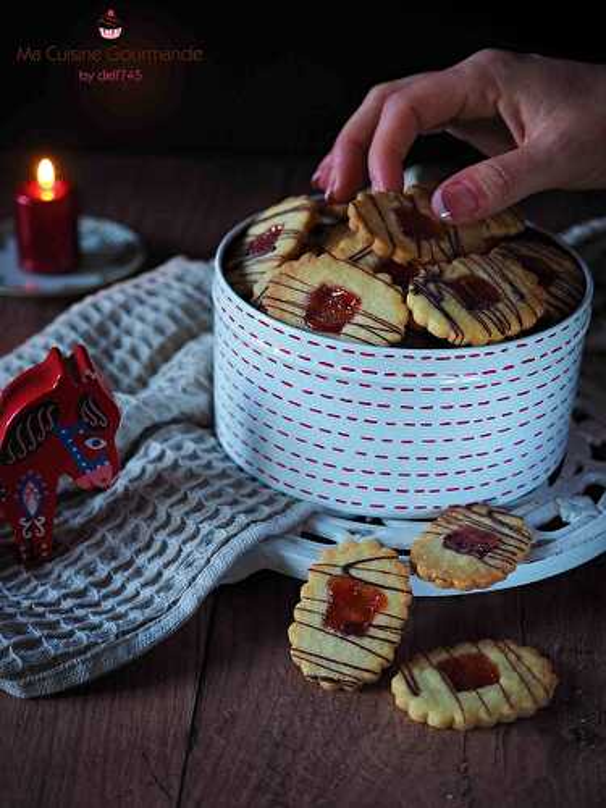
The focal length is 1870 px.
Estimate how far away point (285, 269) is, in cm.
79.3
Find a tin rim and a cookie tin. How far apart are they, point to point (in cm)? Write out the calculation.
Tin rim: at (406, 349), depth ≈ 76.1 cm
Cookie tin: at (391, 411), depth ≈ 77.7 cm
Offset across the image ≈ 2.6 cm
Depth offset = 77.7 - 76.1 = 1.6 cm
Total distance = √(offset across the image² + depth offset²) = √(2.6² + 1.6²) = 3.1 cm
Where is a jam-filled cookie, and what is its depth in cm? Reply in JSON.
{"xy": [422, 228], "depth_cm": 81.2}
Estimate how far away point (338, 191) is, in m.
0.877
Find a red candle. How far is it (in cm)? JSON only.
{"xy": [46, 222], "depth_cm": 101.7}
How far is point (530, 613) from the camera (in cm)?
77.6
